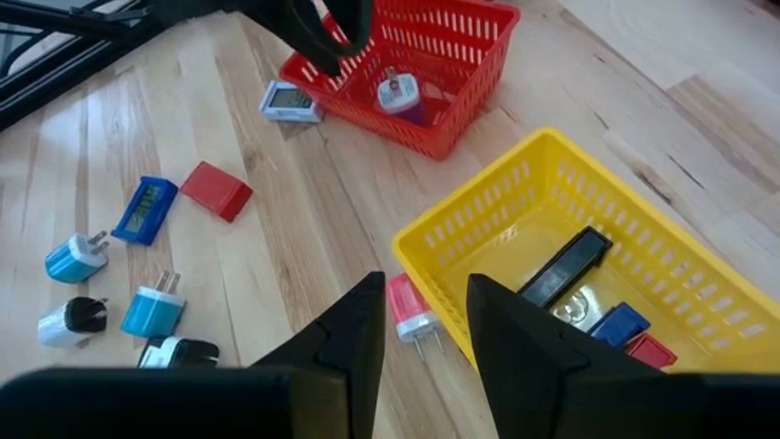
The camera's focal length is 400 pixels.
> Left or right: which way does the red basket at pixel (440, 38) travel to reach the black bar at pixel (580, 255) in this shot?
right
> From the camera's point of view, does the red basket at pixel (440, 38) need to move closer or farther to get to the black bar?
closer
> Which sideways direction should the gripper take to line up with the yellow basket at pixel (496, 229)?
right
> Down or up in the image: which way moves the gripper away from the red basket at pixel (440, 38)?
down
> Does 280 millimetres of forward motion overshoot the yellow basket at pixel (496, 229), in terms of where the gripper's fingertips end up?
Yes.
